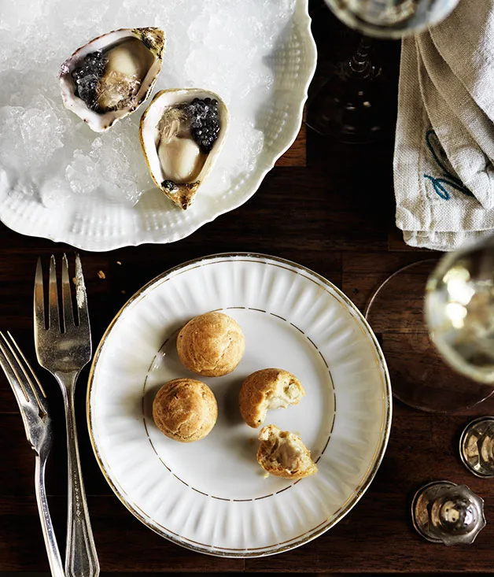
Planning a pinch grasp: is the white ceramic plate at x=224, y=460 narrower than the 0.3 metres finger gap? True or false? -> true
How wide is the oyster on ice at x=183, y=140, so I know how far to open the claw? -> about 0.051 metres
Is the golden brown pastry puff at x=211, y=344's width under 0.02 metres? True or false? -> false
